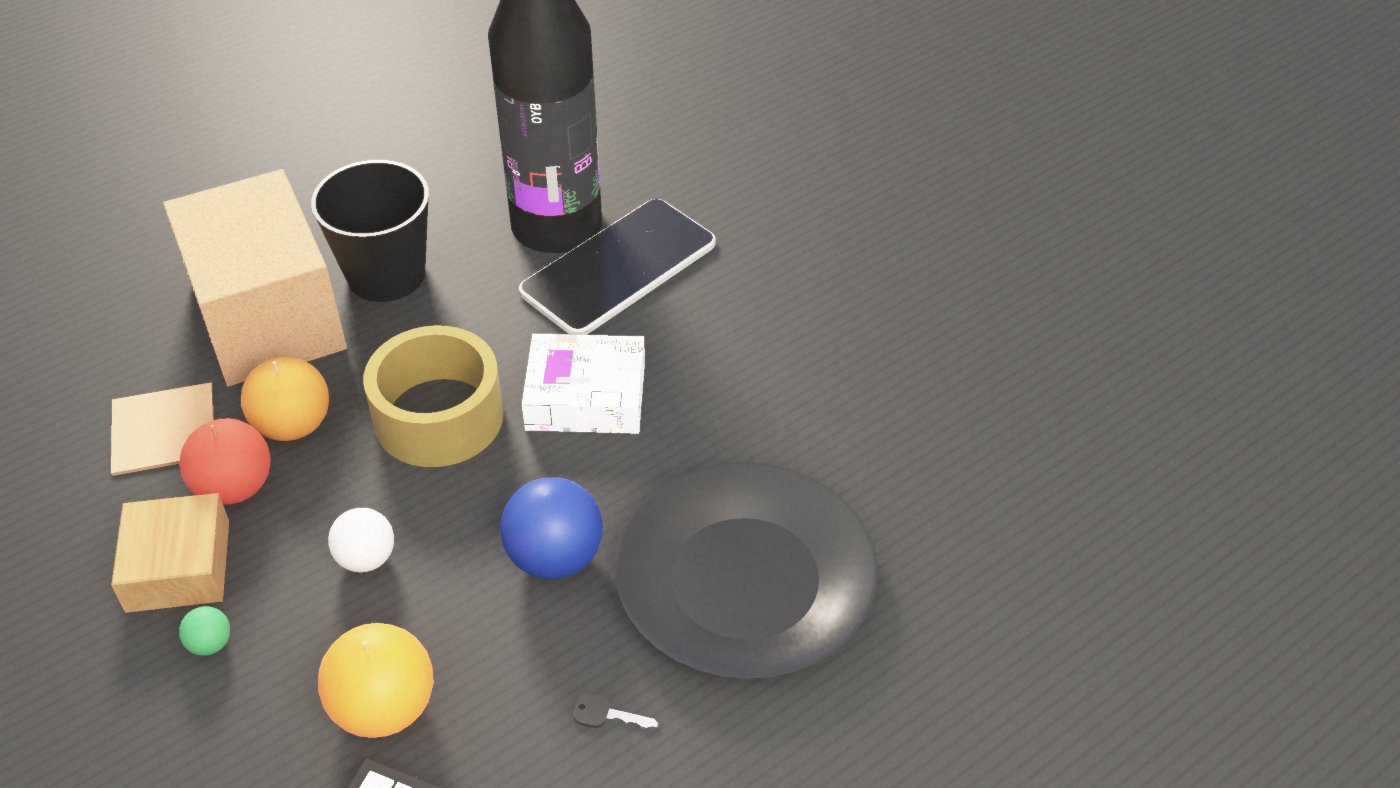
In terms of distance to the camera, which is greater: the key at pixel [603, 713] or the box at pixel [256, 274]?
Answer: the box
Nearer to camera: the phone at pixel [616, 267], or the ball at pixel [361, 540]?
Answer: the ball
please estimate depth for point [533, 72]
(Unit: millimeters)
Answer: 1085 millimeters
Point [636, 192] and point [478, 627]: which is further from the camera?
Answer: point [636, 192]
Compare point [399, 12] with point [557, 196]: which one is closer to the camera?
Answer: point [557, 196]
